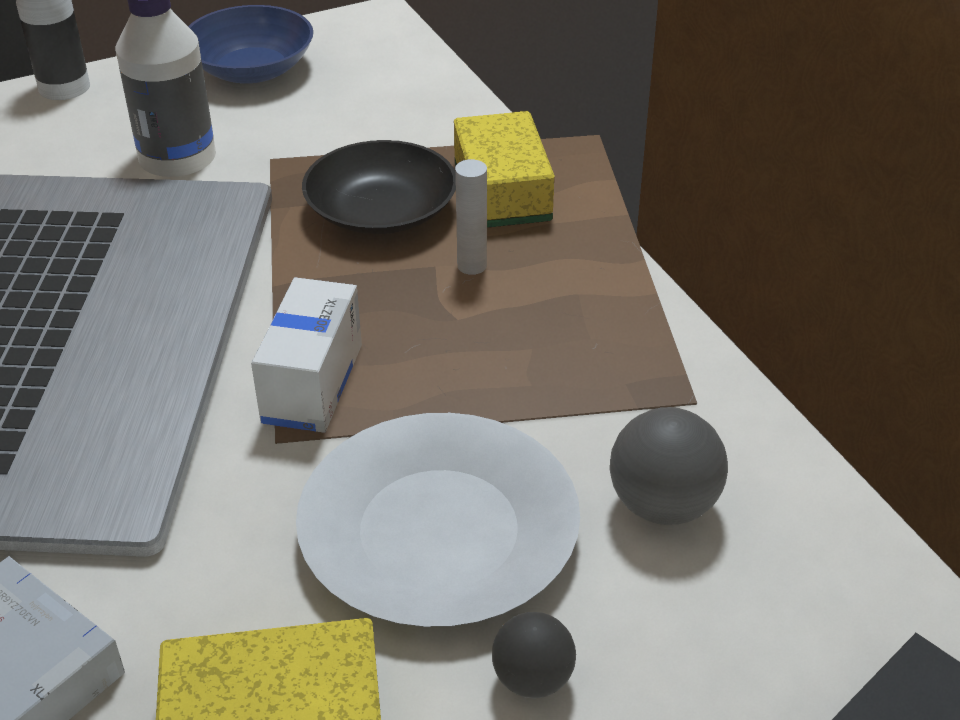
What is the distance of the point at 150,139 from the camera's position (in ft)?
3.325

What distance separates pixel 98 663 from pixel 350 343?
268mm

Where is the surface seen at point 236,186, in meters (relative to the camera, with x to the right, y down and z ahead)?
(-0.184, -0.131, 1.000)

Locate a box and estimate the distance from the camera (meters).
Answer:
(307, 354), 0.795 meters

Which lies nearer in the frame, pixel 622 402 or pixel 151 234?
pixel 622 402

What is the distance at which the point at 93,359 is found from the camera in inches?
33.59

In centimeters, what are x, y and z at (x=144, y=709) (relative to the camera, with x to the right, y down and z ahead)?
(-17.1, 17.8, 67.3)

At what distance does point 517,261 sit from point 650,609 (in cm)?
31.5

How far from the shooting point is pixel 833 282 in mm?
1285

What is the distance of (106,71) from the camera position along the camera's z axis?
115.7cm

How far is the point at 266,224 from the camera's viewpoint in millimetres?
986

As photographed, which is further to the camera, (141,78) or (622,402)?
(141,78)

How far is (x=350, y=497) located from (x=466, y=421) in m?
0.087

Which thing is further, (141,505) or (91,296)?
(91,296)

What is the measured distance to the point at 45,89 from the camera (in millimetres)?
1117

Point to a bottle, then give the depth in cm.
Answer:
(165, 91), 98.5 cm

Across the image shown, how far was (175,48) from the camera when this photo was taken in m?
0.973

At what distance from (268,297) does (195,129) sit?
0.589 feet

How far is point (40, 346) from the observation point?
0.863 meters
